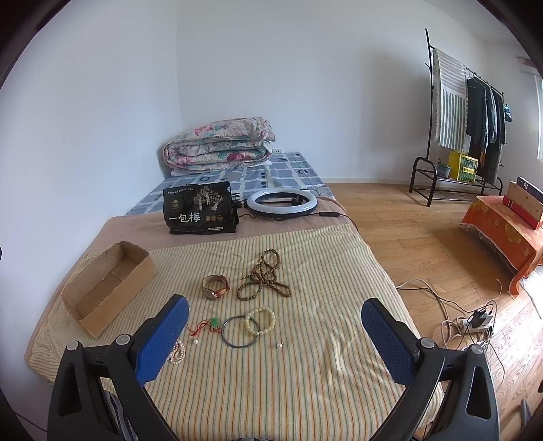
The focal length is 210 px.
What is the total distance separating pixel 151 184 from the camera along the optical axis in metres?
1.13

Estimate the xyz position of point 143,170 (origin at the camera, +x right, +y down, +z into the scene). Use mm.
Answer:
(-772, -388, 1027)

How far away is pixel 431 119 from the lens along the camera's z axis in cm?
119.2

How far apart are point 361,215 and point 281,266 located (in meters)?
1.08

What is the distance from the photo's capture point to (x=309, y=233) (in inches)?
23.10

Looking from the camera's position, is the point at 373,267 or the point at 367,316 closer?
the point at 367,316

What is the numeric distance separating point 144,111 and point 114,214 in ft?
2.27

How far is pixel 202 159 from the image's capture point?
1251mm

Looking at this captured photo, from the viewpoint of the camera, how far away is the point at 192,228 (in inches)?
24.51

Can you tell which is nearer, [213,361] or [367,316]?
[367,316]

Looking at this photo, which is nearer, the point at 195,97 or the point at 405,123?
the point at 195,97

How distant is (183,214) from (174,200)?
54 millimetres

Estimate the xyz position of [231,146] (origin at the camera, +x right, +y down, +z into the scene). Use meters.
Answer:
(-0.268, -0.573, 1.237)

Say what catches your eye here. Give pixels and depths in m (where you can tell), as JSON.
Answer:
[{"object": "pearl strand", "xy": [177, 353]}, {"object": "striped cloth", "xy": [305, 373], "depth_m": 0.271}, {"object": "clothes rack", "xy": [431, 101]}, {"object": "green pendant", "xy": [205, 326], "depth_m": 0.354}, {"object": "floor", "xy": [418, 257], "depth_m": 0.935}, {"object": "brown bead necklace", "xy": [264, 277]}]

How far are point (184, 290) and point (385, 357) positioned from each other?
0.44 m

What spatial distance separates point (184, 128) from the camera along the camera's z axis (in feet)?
5.07

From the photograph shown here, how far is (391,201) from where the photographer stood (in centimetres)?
154.6

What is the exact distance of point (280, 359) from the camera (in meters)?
0.29
